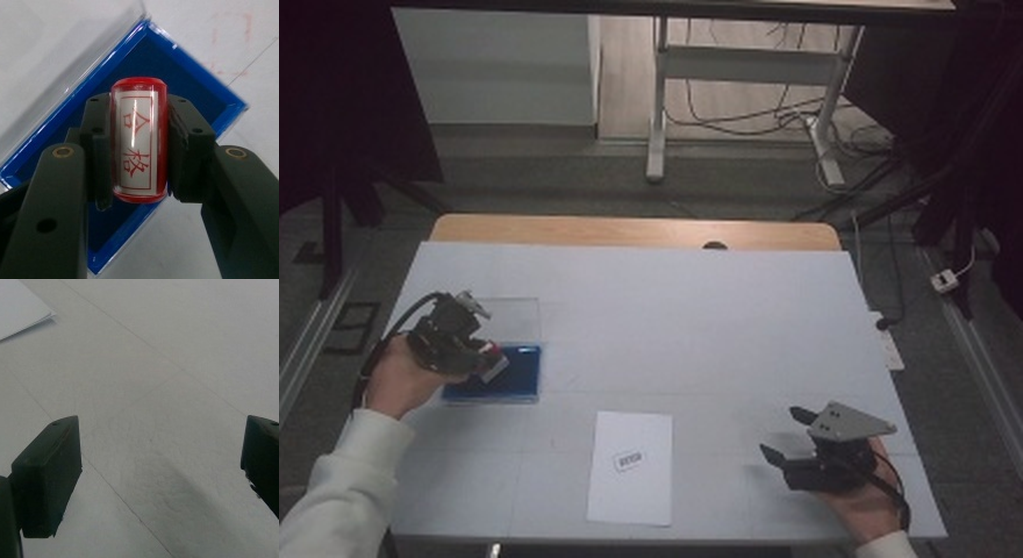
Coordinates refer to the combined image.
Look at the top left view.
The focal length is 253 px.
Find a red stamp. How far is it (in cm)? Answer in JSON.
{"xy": [137, 145], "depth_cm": 9.6}
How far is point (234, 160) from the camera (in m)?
0.076
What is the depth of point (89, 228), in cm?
14.5
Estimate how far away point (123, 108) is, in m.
0.097
